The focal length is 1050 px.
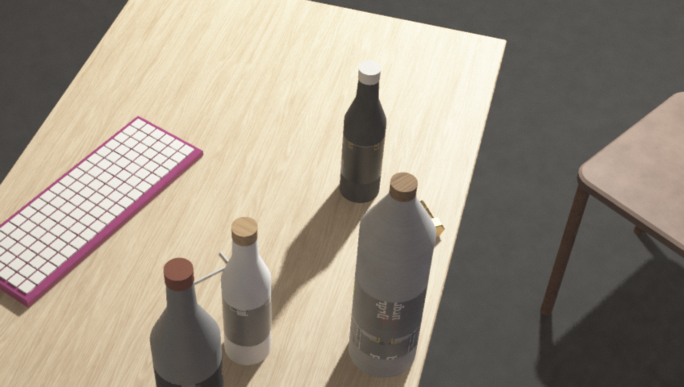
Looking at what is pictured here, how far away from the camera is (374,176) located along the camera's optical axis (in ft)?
4.930

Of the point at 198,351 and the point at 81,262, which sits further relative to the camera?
the point at 81,262

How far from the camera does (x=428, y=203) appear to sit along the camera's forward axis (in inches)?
60.65

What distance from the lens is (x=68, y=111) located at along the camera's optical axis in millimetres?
1639

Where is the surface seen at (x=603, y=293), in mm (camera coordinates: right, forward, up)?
(632, 2533, -241)

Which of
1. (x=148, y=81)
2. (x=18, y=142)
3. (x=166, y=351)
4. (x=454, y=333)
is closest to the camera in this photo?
(x=166, y=351)

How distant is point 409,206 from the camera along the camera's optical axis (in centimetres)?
114.1

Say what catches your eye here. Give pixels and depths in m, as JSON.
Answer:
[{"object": "bottle", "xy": [364, 139], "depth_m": 1.441}]

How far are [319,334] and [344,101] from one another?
0.459 m

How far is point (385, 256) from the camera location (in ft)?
3.807

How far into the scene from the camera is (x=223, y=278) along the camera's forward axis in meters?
1.241

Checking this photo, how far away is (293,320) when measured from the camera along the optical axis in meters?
1.383

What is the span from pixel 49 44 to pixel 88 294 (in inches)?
72.88

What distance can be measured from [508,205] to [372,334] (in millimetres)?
1507

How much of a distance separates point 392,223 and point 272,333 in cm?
30.3

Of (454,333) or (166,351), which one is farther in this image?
(454,333)

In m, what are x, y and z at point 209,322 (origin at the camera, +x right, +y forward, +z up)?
(-0.141, 1.115, -0.137)

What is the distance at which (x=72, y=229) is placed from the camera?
1.451 meters
